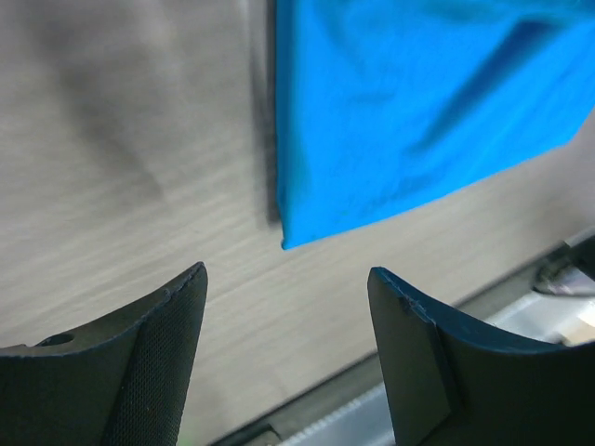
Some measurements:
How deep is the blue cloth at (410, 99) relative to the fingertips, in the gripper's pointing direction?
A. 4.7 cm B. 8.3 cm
B

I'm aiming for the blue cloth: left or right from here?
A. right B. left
A

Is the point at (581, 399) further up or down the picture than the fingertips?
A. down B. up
A

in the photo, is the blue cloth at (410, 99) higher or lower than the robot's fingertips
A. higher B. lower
A

